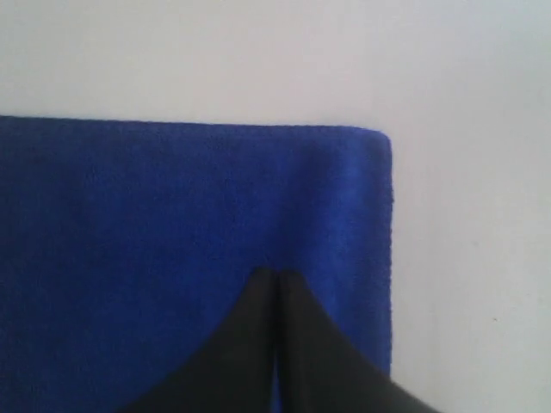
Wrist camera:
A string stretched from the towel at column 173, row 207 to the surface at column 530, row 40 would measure two hundred two millimetres.
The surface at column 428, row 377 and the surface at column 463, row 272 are fifty-one millimetres apart.
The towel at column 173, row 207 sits one hundred eighty millimetres from the camera.
